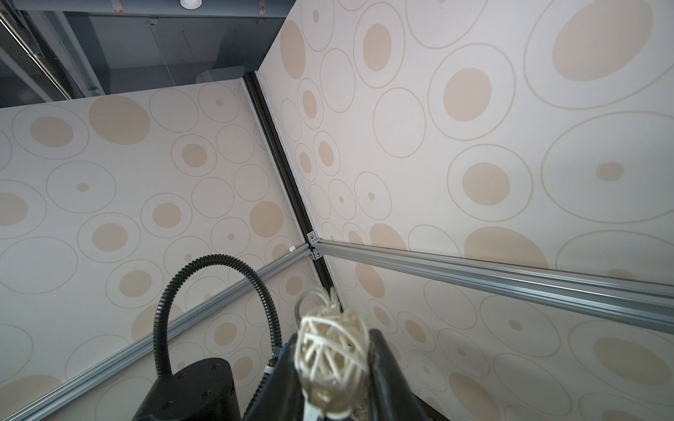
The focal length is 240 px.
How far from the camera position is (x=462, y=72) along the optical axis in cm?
29.1

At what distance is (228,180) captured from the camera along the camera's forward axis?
0.665 meters

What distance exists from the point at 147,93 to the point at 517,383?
951 millimetres

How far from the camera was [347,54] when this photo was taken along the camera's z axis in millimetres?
414

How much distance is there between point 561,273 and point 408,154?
0.246 m

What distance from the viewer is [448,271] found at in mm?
393

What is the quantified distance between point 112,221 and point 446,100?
2.292 ft

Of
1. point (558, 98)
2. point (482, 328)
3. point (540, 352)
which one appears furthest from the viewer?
point (482, 328)

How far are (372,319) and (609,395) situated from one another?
48.4cm

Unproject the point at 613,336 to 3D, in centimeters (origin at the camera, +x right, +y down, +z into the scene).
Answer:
(33.2, 14.2, 28.1)

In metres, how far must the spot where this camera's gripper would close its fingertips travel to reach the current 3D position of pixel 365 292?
0.622

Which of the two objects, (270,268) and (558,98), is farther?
(270,268)

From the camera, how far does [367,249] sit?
0.574 metres

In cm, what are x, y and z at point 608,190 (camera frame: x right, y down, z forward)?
(27.3, -1.7, 23.4)

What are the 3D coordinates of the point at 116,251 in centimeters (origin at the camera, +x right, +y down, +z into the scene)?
(-49.2, 8.9, 52.7)

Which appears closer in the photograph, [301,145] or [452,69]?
[452,69]

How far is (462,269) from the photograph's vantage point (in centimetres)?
37.0

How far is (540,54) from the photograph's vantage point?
0.769 ft

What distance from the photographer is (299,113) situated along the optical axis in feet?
1.940

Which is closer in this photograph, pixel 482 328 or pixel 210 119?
pixel 482 328

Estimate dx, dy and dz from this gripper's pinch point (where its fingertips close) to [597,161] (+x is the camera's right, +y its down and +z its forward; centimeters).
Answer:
(25.9, -9.4, 13.8)

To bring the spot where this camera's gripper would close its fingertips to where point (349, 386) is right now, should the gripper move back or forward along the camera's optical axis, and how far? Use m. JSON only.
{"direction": "back", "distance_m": 0.025}

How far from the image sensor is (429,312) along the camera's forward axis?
0.510 meters

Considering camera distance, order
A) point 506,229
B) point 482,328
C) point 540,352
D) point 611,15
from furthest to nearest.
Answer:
point 482,328 > point 540,352 > point 506,229 > point 611,15

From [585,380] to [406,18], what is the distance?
0.524m

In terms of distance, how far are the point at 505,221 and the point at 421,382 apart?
0.526 metres

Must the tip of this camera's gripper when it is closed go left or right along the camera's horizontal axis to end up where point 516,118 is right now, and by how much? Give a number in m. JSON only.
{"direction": "right", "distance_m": 0.206}
